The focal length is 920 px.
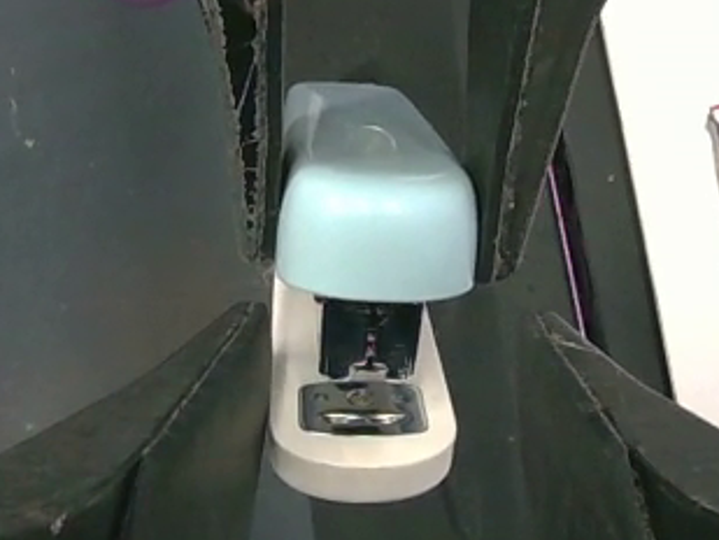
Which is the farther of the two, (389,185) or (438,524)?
(438,524)

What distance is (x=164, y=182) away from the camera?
467mm

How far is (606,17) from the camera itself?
0.40 metres

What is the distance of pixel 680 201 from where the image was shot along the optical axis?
0.38 m

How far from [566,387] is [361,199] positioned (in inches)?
1.41

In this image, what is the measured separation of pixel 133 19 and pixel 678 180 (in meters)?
0.29

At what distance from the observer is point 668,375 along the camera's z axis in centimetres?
37.7

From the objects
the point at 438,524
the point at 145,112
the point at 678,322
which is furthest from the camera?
the point at 145,112

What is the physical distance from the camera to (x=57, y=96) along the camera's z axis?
0.50 meters

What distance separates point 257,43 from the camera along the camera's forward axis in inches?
4.51

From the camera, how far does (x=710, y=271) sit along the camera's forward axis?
372 millimetres

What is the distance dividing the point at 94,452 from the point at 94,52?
0.44 m

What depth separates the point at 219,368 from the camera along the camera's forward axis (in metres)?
0.12

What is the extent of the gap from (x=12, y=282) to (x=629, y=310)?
31.4cm

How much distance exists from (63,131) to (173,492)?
433 mm

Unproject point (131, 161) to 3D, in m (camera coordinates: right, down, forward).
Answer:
(-0.117, -0.056, 0.475)

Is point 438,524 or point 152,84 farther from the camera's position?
point 152,84

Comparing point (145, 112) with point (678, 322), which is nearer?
point (678, 322)

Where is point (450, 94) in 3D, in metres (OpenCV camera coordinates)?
(0.042, -0.082, 0.420)

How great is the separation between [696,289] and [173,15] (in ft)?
0.97

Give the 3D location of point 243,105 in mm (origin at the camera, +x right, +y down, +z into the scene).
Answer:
(-15, -22, 120)

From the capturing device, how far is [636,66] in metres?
0.39

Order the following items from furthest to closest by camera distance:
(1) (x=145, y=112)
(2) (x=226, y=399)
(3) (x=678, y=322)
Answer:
(1) (x=145, y=112), (3) (x=678, y=322), (2) (x=226, y=399)
